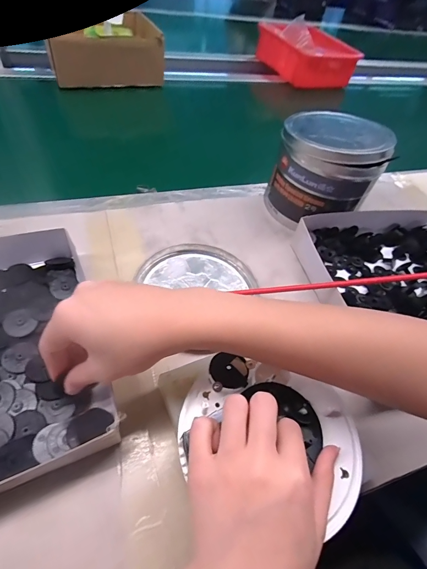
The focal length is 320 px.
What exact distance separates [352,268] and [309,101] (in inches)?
24.76

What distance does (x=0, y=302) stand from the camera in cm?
29.5

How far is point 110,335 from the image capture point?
0.19 m

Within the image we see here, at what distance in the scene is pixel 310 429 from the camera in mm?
218

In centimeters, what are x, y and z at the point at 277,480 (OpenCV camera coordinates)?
(3.3, 10.0, 16.5)

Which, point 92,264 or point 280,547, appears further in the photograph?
point 92,264

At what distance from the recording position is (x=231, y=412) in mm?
188

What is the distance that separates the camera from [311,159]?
36.0 centimetres

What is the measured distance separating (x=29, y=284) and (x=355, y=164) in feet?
1.18

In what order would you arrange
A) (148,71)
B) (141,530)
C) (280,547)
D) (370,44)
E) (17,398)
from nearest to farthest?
(280,547) < (141,530) < (17,398) < (148,71) < (370,44)

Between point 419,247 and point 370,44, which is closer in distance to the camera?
point 419,247

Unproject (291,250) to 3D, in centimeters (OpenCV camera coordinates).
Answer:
(9.8, -4.2, 40.1)

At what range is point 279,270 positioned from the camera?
37.8cm

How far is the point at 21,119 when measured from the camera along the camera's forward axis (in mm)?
717

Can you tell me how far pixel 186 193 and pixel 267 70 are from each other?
2.064ft

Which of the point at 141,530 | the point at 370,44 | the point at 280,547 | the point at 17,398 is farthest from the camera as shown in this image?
the point at 370,44

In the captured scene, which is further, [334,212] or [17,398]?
[334,212]

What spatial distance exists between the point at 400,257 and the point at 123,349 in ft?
1.26

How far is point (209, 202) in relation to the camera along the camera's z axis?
44.0cm

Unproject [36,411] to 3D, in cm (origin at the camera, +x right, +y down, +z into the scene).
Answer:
(-13.2, 9.5, 23.9)

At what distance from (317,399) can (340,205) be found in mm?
271

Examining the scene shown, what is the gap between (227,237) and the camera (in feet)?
1.33

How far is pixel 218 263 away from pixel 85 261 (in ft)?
0.47
